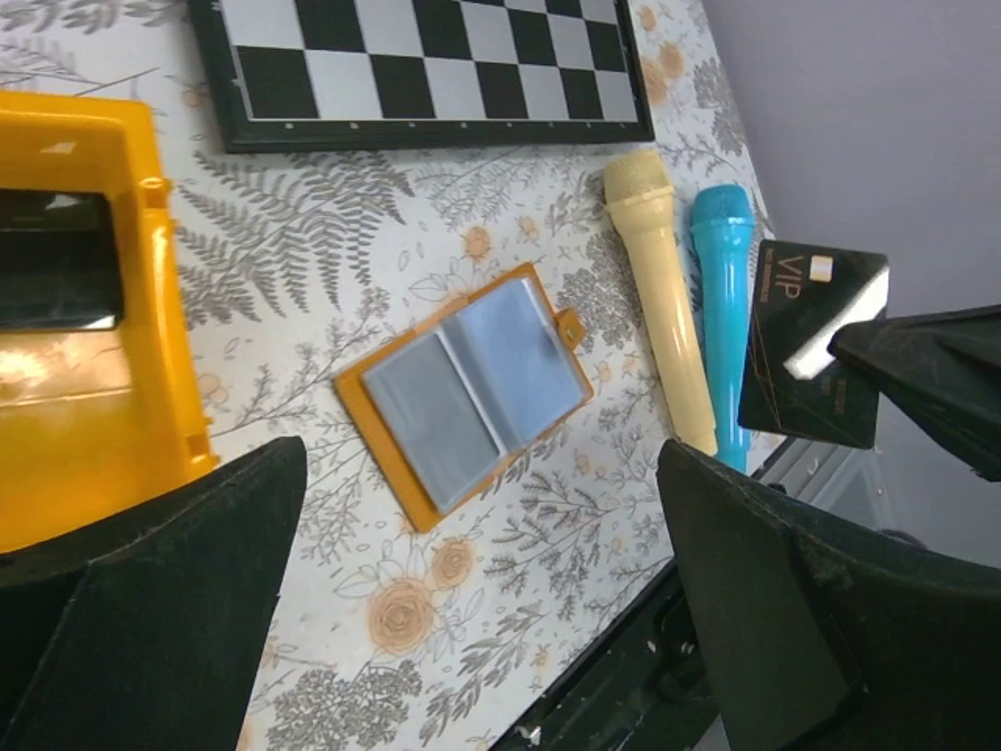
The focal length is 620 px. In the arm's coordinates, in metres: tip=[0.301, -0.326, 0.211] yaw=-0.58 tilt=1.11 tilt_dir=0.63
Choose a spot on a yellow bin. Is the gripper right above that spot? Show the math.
Yellow bin: pixel (102, 421)
Where the gripper would land: (255, 453)
Gap right in the image ≈ -0.066 m
Gap up in the image ≈ 0.014 m
Image right, in the arm's axes = (cos(yaw), sin(yaw)) = (cos(-0.58), sin(-0.58)) = (0.836, -0.548)
Image up, in the arm's axes = (-sin(yaw), cos(yaw)) = (0.548, 0.836)
Move = gap right × image right + gap up × image up = -0.066 × (0.836, -0.548) + 0.014 × (0.548, 0.836) = (-0.048, 0.048) m
Goal = tip + move = (0.301, -0.326) + (-0.048, 0.048) = (0.253, -0.278) m
Length of the move = √((-0.048)² + 0.048²) = 0.068 m
Lined up (within 0.02 m)? 0.068 ≥ 0.02, so no
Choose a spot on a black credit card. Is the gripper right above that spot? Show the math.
Black credit card: pixel (815, 290)
Where the gripper would land: (255, 453)
Gap right in the image ≈ 0.175 m
Gap up in the image ≈ 0.072 m
Image right, in the arm's axes = (cos(yaw), sin(yaw)) = (cos(-0.58), sin(-0.58)) = (0.836, -0.548)
Image up, in the arm's axes = (-sin(yaw), cos(yaw)) = (0.548, 0.836)
Move = gap right × image right + gap up × image up = 0.175 × (0.836, -0.548) + 0.072 × (0.548, 0.836) = (0.186, -0.036) m
Goal = tip + move = (0.301, -0.326) + (0.186, -0.036) = (0.487, -0.362) m
Length of the move = √(0.186² + (-0.036)²) = 0.189 m
Lined up (within 0.02 m)? 0.189 ≥ 0.02, so no
